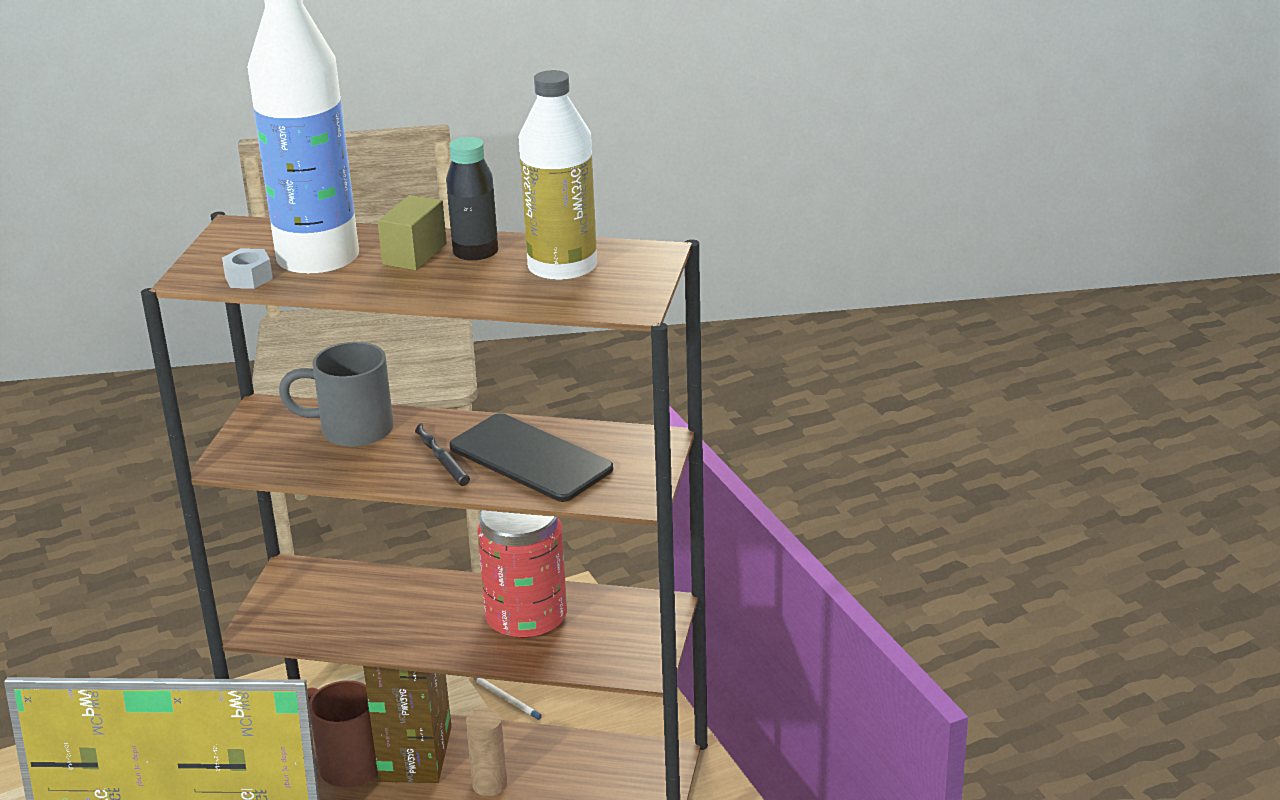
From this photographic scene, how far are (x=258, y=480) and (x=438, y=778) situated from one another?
41.8 cm

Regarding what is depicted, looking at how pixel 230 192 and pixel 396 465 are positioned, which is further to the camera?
pixel 230 192

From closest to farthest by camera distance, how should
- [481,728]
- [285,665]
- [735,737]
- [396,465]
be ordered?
[396,465], [481,728], [285,665], [735,737]

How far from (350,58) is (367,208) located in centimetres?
65.1

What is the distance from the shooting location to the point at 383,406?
1.799 meters

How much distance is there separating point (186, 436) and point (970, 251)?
2003 mm

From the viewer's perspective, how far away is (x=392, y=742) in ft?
6.389

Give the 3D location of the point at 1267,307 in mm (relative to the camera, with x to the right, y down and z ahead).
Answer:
(1599, -236, 4730)

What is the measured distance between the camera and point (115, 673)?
3617mm

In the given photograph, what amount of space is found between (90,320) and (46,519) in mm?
659

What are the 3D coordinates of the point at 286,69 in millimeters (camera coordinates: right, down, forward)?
(-301, -281, 1580)

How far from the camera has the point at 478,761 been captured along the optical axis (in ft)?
6.338

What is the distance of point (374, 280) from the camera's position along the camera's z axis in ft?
5.450

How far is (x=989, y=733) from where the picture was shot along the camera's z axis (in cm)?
338.9

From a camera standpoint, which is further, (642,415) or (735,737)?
(642,415)

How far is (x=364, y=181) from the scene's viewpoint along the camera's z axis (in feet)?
12.334

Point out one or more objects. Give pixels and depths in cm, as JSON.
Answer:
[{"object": "jar", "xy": [522, 572], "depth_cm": 181.0}, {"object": "cylinder", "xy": [486, 751], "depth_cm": 192.3}]

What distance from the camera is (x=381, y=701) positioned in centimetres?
191.9
